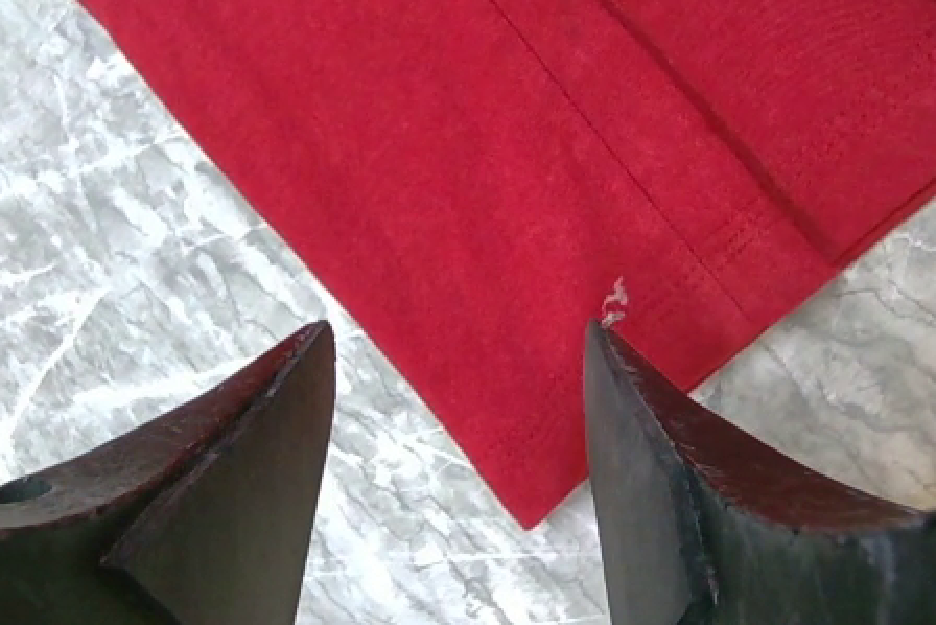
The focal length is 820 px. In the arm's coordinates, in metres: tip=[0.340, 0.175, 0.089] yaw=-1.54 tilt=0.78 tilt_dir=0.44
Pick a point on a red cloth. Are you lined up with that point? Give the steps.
Red cloth: pixel (558, 36)
Going straight down, the gripper lands at: (569, 268)
Gap right in the picture ≈ -0.003 m
Gap up in the picture ≈ 0.059 m
Picture right, in the arm's axes = (cos(yaw), sin(yaw)) = (cos(-1.54), sin(-1.54)) = (0.031, -1.000)
Picture up, in the arm's axes = (-sin(yaw), cos(yaw)) = (1.000, 0.031)
Move = gap right · picture right + gap up · picture up = -0.003 · (0.031, -1.000) + 0.059 · (1.000, 0.031) = (0.059, 0.005) m
Target = tip + move = (0.340, 0.175) + (0.059, 0.005) = (0.399, 0.180) m
Distance to move = √(0.059² + 0.005²) = 0.059 m
Lined up (within 0.02 m)? 0.059 ≥ 0.02, so no
